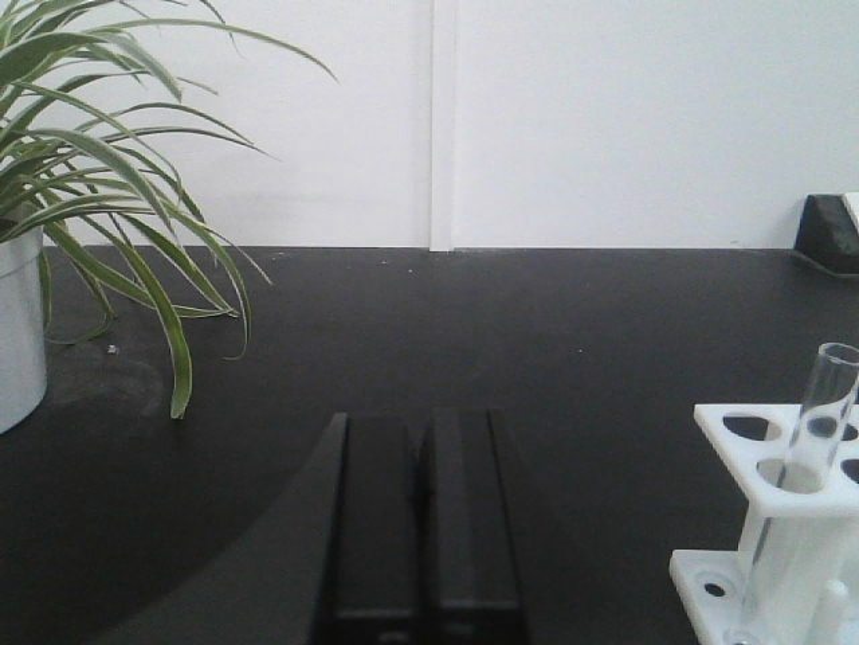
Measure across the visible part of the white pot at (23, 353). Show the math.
Actual size ~ 12.6 cm
Edges: (23, 235), (23, 417)
Size in the image = 417 - 235 = 182 px
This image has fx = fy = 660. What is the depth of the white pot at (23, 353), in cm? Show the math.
Depth = focal length * actual size / size in the image = 660 * 12.6 / 182 = 45.7 cm
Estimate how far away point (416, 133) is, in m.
0.758
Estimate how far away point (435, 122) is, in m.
0.750
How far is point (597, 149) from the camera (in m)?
0.768
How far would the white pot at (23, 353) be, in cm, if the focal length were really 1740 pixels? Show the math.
Depth = focal length * actual size / size in the image = 1740 * 12.6 / 182 = 120.5 cm
